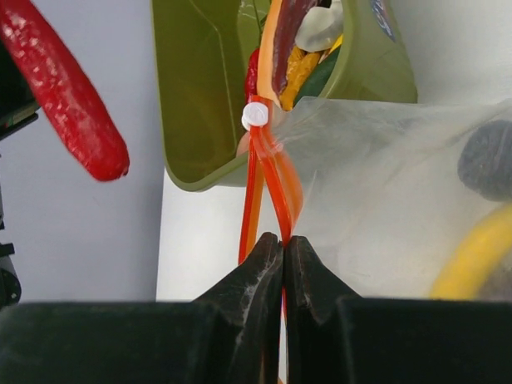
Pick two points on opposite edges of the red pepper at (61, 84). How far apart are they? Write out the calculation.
Real size ≈ 2.7 cm
Endpoints: (37, 100), (83, 72)
Size in the image = √((83 - 37)² + (100 - 72)²) = 54 px
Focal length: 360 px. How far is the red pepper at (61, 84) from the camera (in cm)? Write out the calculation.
Distance = focal length · real size / size in the image = 360 · 2.7 / 54 = 18.0 cm
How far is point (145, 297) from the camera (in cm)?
78.0
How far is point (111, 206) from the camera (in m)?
0.728
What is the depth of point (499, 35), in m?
0.339
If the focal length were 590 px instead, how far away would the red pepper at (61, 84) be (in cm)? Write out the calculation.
Distance = focal length · real size / size in the image = 590 · 2.7 / 54 = 29.5 cm
